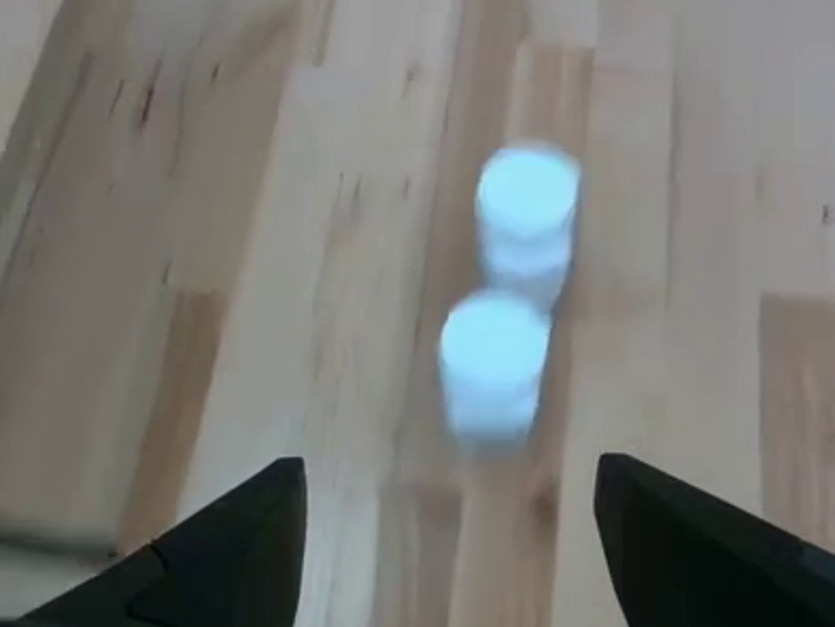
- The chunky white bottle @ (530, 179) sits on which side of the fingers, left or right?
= right
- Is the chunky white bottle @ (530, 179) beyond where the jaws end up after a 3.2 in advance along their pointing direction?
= Yes
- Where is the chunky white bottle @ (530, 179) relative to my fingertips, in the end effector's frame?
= Right by 1.8 in, up by 1.3 in, forward by 7.2 in
